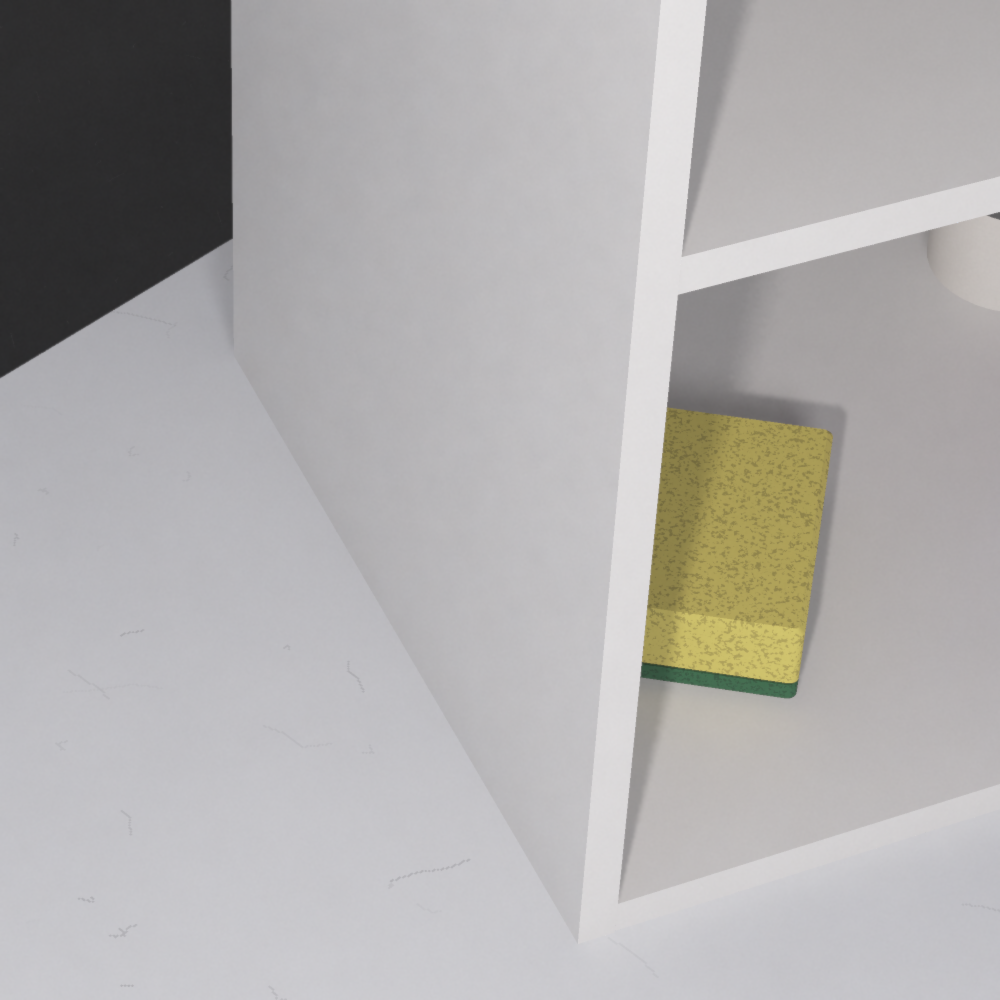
the sponge at column 734, row 552 / the spot at pixel column 388, row 374 distance	5.0 inches
the sponge at column 734, row 552 z-depth	46.8 inches
the spot at pixel column 814, row 932 depth	44.5 inches
the spot at pixel column 451, row 681 observed depth	46.2 inches
